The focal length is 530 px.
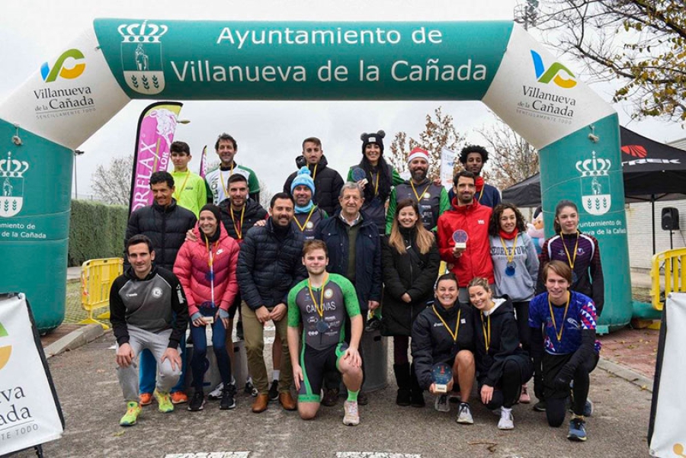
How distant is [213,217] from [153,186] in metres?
0.72

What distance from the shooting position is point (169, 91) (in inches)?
260

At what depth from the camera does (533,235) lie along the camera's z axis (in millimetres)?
9000

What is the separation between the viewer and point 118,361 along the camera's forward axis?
4.38m

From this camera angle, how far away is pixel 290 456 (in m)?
3.70

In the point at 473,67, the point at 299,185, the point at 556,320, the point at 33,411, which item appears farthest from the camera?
the point at 473,67

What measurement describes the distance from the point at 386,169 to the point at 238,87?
89.5 inches

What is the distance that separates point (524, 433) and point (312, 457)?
1.68 meters

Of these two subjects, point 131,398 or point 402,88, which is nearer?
point 131,398

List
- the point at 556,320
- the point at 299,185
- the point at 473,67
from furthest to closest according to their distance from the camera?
the point at 473,67 > the point at 299,185 > the point at 556,320

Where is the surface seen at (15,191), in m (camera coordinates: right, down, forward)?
(-4.10, -0.47, 6.67)

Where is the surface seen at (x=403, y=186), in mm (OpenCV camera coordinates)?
(632, -445, 5562)

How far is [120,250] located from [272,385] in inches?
956

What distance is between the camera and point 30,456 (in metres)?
3.75

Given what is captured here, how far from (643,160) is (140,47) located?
7714 mm

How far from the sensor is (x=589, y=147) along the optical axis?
22.0 ft

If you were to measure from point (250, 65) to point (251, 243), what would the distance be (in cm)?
265

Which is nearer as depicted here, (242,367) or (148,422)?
(148,422)

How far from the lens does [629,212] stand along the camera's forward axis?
2081cm

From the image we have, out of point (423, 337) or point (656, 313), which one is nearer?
point (423, 337)

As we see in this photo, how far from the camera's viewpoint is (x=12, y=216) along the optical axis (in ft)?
21.8

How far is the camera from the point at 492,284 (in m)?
4.96

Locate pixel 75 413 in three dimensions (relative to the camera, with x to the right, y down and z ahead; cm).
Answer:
(-237, 163, 472)
